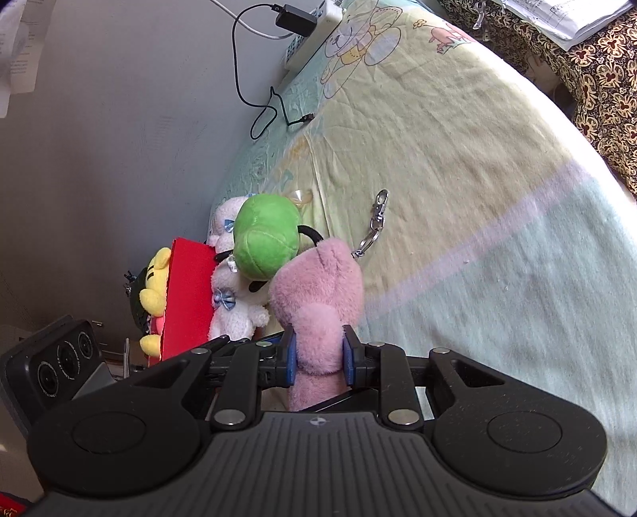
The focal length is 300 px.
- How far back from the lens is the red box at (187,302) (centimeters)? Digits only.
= 37.0
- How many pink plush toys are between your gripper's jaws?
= One
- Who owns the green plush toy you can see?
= I can't tell from the photo.
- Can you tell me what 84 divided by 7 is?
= 84 divided by 7 is 12.
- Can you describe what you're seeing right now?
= My black gripper is around a pink plush toy on a pastel printed sheet, with other soft toys and a red object beside it near a pale wall.
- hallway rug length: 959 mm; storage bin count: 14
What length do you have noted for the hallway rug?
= The hallway rug is noted as 959 mm long.
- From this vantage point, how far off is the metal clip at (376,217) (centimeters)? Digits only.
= 24.4
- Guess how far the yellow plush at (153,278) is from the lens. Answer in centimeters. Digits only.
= 36.6
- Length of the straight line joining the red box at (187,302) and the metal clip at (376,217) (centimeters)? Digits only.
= 27.4
